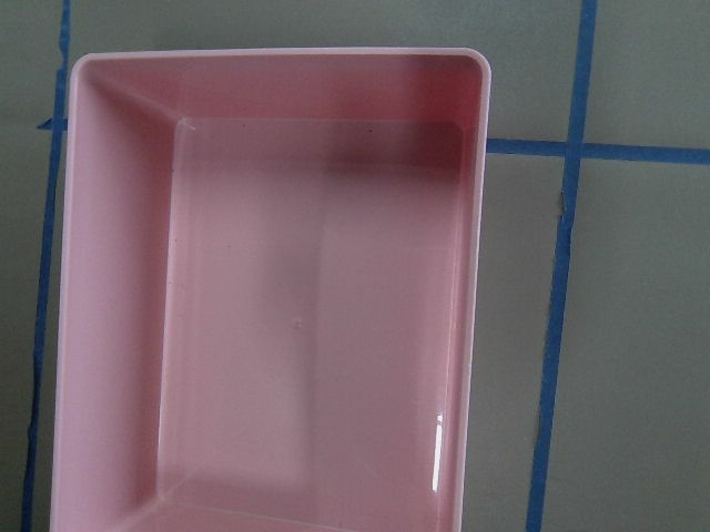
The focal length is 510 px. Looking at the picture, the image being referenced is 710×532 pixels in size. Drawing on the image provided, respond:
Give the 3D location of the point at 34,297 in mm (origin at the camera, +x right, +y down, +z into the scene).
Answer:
(-271, 28, 432)

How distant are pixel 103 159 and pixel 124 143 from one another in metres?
0.024

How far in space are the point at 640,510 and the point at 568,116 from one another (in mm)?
273

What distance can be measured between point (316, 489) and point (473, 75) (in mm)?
306

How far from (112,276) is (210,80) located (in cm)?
14.6

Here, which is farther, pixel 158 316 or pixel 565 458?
pixel 158 316

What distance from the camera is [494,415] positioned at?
36.4 cm

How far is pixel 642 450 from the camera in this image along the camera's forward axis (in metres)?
0.346

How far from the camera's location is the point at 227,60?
0.968 ft

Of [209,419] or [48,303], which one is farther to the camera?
[48,303]

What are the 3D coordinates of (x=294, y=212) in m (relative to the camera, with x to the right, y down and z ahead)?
(-0.047, -0.039, 0.386)

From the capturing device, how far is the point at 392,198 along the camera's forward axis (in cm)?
37.2

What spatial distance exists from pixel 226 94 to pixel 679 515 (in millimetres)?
417

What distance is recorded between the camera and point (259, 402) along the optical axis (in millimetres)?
392

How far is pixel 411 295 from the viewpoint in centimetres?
37.1

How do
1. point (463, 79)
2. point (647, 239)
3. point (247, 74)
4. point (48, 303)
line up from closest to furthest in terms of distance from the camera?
point (463, 79)
point (247, 74)
point (647, 239)
point (48, 303)

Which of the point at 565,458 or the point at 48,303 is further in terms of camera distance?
the point at 48,303

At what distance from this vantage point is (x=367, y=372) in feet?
1.237

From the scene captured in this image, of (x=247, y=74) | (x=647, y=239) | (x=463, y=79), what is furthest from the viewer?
(x=647, y=239)

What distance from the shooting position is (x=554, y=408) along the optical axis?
35.6 cm

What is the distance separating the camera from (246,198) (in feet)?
1.286

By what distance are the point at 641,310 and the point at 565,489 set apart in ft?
0.440

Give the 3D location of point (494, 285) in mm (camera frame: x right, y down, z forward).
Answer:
(97, 15, 363)
